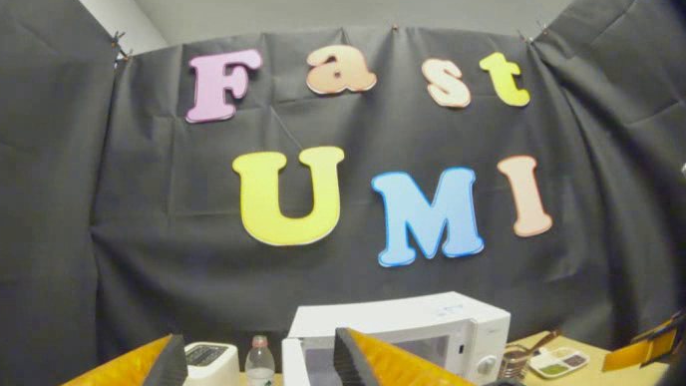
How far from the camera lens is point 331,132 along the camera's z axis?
3.410ft

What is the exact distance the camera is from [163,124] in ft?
3.210

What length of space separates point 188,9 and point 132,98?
184.6cm

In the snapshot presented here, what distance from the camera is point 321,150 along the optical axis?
100.2cm

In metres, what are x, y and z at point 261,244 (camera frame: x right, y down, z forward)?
(-0.233, 0.173, 0.896)

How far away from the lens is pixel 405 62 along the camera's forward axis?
1173 mm

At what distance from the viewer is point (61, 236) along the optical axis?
62.7 centimetres

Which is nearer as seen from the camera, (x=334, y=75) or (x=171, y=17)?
(x=334, y=75)

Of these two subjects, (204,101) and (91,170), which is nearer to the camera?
(91,170)

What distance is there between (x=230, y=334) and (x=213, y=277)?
0.204 metres

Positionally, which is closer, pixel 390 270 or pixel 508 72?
pixel 390 270

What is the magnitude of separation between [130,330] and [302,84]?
44.94 inches

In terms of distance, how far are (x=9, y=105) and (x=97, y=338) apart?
2.933 feet

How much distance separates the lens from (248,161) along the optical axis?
0.966m

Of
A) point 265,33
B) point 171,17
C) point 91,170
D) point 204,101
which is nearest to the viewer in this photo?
point 91,170

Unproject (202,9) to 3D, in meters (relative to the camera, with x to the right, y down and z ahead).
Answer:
(-1.086, -1.840, 2.146)

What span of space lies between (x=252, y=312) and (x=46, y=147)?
83.2 centimetres

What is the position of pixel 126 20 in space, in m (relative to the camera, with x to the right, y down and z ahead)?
(-1.556, -1.570, 1.699)

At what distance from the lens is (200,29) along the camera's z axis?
237.2cm

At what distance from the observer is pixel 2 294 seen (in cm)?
37.4

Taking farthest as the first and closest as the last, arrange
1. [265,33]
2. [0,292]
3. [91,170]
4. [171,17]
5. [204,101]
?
[171,17] > [265,33] > [204,101] > [91,170] > [0,292]

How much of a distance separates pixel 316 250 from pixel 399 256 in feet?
0.822

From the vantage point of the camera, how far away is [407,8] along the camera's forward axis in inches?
92.18
